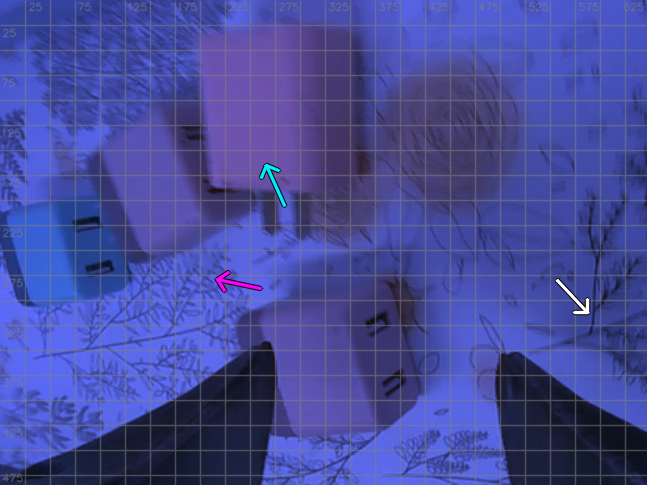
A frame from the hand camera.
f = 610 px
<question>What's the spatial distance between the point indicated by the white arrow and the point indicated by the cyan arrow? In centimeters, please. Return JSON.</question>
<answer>{"estimate_cm": 9.2}</answer>
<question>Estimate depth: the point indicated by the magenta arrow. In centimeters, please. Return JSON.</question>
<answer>{"estimate_cm": 23.0}</answer>
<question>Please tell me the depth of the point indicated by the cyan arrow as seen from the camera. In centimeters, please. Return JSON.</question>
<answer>{"estimate_cm": 16.8}</answer>
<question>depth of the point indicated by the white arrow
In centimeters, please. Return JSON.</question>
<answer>{"estimate_cm": 14.8}</answer>
